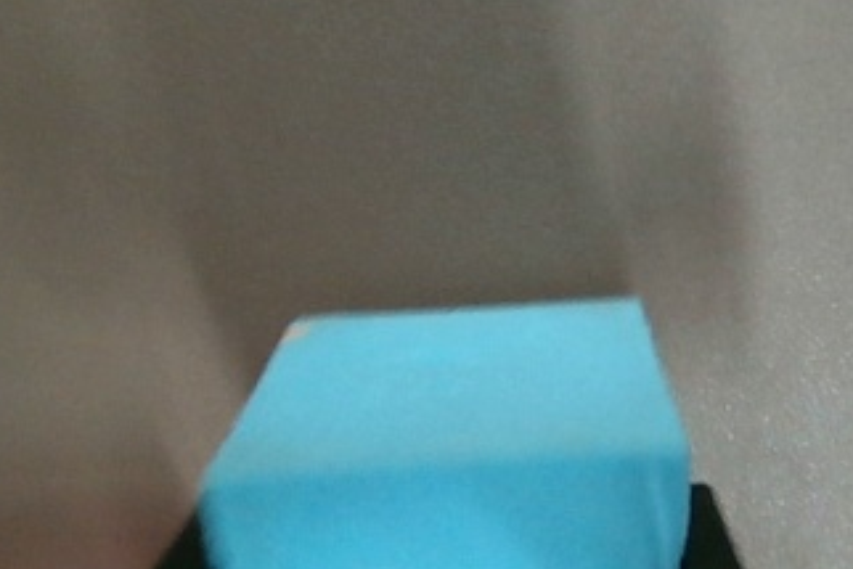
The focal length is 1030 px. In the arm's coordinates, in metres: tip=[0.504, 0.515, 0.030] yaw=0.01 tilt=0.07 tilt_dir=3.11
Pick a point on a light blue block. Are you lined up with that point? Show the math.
Light blue block: pixel (449, 530)
Spot straight below the gripper: (460, 522)
Offset right in the image ≈ 0.002 m
Offset up in the image ≈ 0.012 m
Image right, in the arm's axes = (cos(yaw), sin(yaw)) = (cos(0.01), sin(0.01)) = (1.000, 0.010)
Image up, in the arm's axes = (-sin(yaw), cos(yaw)) = (-0.010, 1.000)
Move = offset right × image right + offset up × image up = 0.002 × (1.000, 0.010) + 0.012 × (-0.010, 1.000) = (0.002, 0.012) m
Target = tip + move = (0.504, 0.515) + (0.002, 0.012) = (0.506, 0.527) m
Length of the move = √(0.002² + 0.012²) = 0.012 m
Lined up (within 0.02 m)? 0.012 < 0.02, so yes
